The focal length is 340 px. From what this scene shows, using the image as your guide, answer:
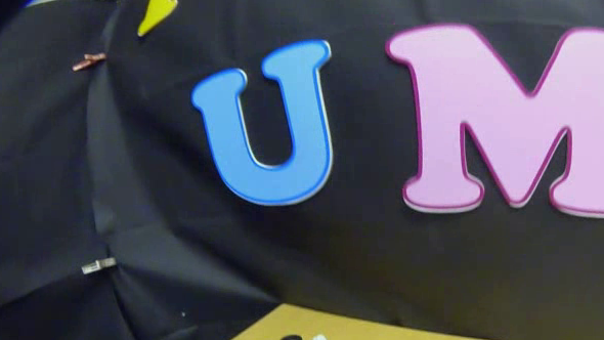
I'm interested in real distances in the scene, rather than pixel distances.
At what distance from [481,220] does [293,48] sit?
0.43 meters

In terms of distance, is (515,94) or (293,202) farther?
(293,202)

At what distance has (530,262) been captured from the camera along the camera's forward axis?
38.9cm

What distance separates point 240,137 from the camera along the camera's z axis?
610 millimetres

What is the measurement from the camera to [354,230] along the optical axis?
1.818ft

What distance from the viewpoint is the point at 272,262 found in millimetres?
710

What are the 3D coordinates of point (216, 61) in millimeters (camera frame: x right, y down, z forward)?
(-178, -247, 607)

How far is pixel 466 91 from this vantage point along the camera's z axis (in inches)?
15.26

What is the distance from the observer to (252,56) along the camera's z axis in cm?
56.7

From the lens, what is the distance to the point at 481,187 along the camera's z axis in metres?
0.40

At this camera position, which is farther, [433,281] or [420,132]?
[433,281]

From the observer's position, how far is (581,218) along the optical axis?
1.073 ft

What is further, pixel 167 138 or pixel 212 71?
pixel 167 138

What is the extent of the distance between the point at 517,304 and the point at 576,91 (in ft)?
1.36

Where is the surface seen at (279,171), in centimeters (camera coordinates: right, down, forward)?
(-3.9, 0.2, 58.2)

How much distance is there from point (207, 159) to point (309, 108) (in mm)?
272

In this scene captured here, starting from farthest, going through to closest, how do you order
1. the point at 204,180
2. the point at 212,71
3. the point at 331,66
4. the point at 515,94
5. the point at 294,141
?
the point at 204,180 → the point at 212,71 → the point at 294,141 → the point at 331,66 → the point at 515,94

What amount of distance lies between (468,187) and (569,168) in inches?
5.87

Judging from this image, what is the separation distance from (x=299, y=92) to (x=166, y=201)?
0.48m

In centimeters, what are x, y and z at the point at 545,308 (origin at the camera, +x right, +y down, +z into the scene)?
(40.6, 25.1, 39.2)

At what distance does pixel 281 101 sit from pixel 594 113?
18.33 inches

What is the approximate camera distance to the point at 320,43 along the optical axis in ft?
1.59

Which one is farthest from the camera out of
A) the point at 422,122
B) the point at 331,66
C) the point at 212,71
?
the point at 212,71
